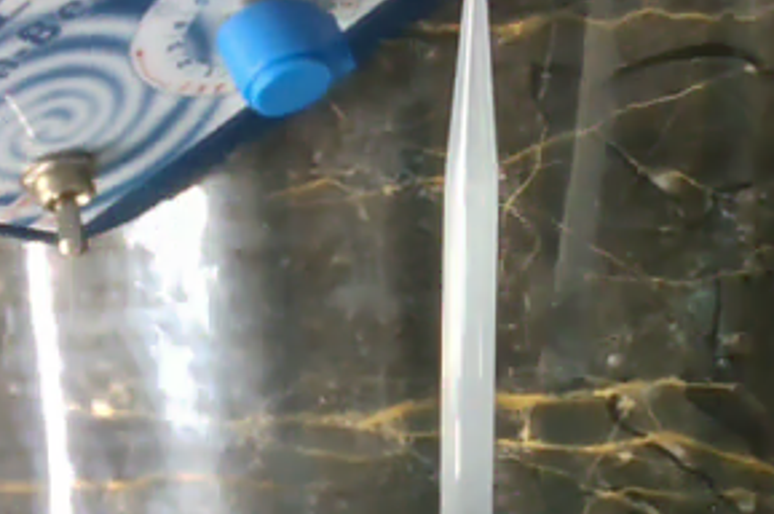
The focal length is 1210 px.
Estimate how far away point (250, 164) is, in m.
0.324
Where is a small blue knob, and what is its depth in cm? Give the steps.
Location: (282, 46)
Opposite edges: (234, 76), (335, 26)
Apparent size = sqrt((335 - 234)^2 + (76 - 26)^2) = 113 px
True size: about 2.2 cm
Depth = focal length * true size / apparent size = 1210 * 2.2 / 113 = 23.6 cm
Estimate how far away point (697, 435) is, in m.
0.321
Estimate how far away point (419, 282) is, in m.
0.324
